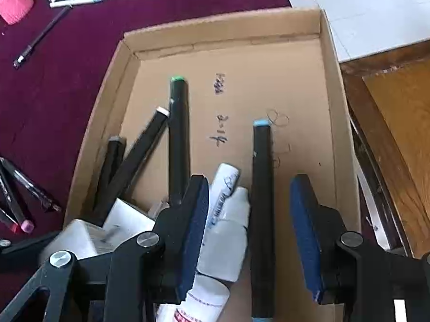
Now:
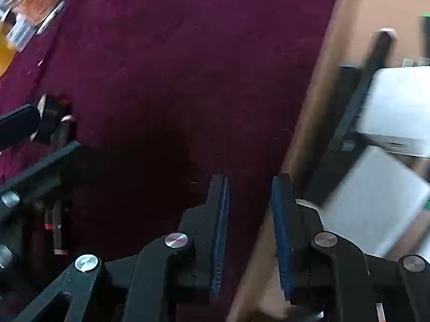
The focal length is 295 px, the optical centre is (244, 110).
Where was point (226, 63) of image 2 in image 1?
[49, 152]
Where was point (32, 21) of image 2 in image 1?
out of view
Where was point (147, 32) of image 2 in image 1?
[4, 135]
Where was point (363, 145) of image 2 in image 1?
[115, 200]
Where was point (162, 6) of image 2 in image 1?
[13, 111]
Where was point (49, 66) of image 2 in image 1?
out of view
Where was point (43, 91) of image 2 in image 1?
out of view
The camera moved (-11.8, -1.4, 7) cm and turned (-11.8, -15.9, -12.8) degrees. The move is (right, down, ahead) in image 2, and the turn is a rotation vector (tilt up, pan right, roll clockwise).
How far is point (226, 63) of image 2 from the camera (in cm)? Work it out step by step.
Match in image 1: (49, 152)
Lens distortion: too large to triangulate
Depth: about 25.4 cm
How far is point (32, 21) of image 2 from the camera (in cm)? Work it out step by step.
Match in image 1: out of view, so can't triangulate
Depth: about 39.9 cm
